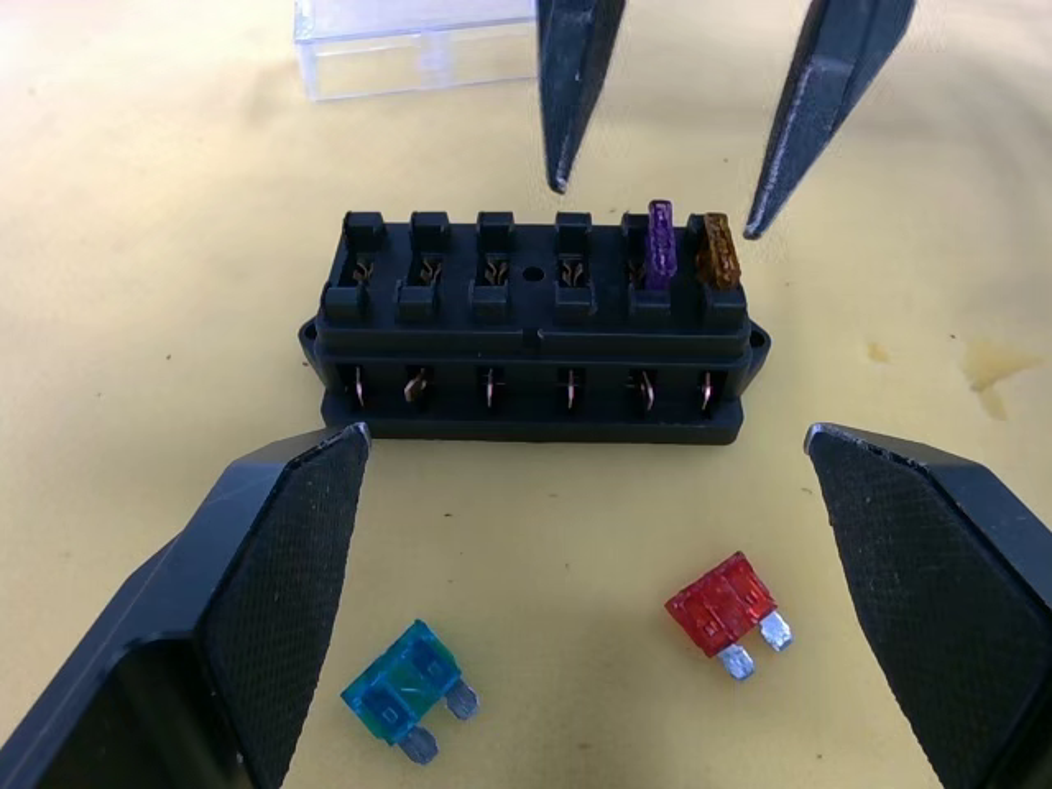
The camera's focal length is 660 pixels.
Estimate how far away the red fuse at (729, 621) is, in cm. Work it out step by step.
Real size ≈ 1.8 cm
Edge pixels: (698, 646), (768, 591)
Apparent size = √((768 - 698)² + (646 - 591)²) = 89 px
Depth = focal length · real size / apparent size = 660 · 1.8 / 89 = 13.3 cm
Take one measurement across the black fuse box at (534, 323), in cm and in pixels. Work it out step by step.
Real size ≈ 5.1 cm
Edge pixels: (534, 440), (535, 226)
Apparent size = √((535 - 534)² + (440 - 226)²) = 214 px
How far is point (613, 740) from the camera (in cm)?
11.5
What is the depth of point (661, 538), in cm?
13.8
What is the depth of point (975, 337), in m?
0.17
